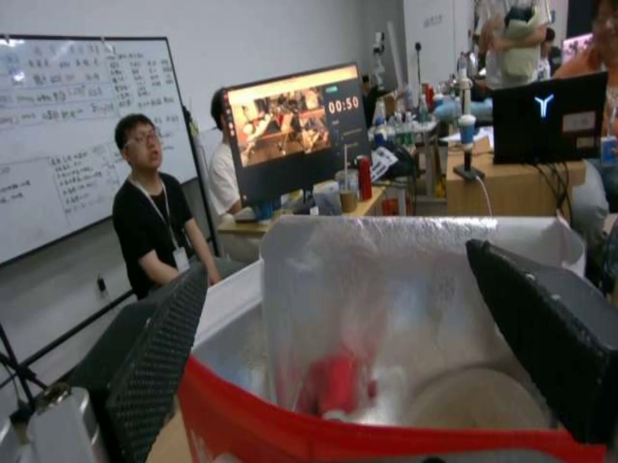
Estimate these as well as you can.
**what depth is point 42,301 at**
201.9 centimeters

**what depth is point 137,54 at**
229.7 centimeters

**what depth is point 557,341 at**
7.6 centimeters

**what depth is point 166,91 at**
249.7 centimeters

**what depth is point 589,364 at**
6.9 centimeters

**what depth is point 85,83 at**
202.6 centimeters

